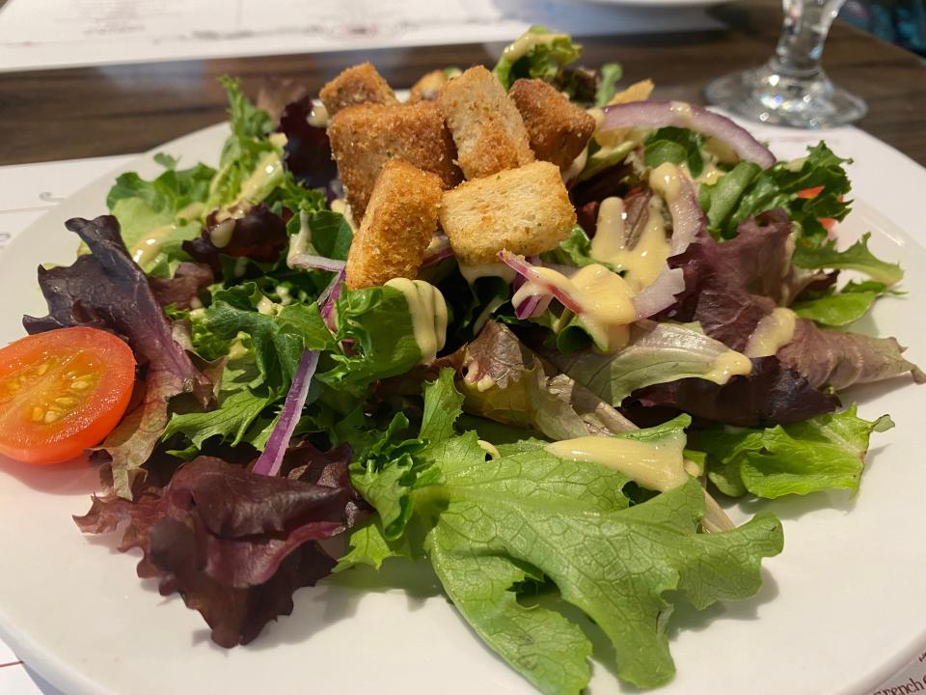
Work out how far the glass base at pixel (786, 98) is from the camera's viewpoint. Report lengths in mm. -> Roughly 499 mm.
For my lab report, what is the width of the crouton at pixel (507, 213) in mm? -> Roughly 21 mm.
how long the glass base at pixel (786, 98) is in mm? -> Roughly 80 mm.
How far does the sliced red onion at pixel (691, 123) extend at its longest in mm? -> Roughly 55 mm.
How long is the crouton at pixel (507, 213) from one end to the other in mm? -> Roughly 32 mm.
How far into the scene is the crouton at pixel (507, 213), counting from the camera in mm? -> Roughly 253 mm.
